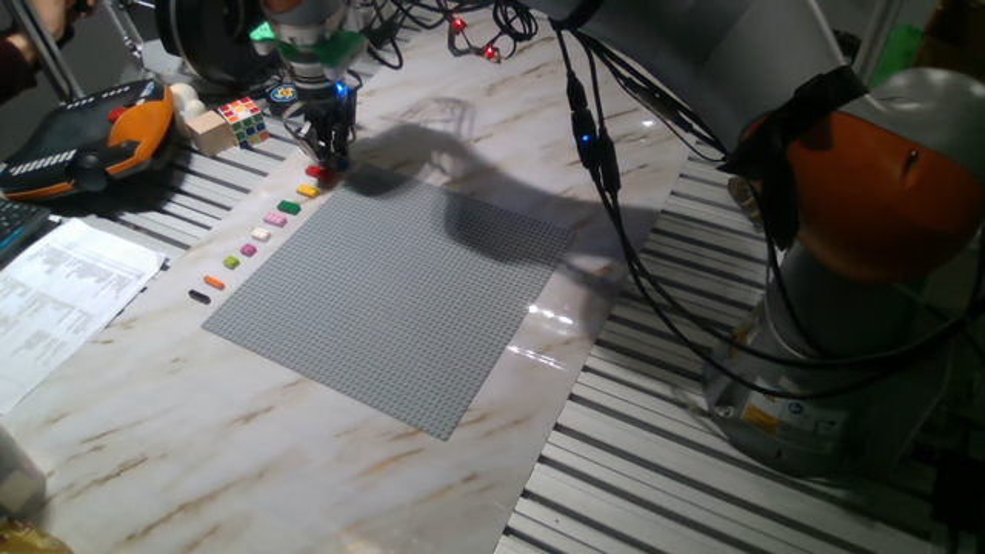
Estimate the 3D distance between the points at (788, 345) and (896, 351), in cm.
9.2
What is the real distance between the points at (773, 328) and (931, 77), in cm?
25.8
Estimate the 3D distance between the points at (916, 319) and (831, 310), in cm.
7.3
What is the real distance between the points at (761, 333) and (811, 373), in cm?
6.1
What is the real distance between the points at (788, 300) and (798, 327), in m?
0.027
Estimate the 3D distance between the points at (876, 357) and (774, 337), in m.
0.088
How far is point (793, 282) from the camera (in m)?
0.685
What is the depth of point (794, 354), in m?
0.676
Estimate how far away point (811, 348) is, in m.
0.664
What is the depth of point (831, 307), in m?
0.661
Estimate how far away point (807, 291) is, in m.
0.674
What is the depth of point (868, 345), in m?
0.648
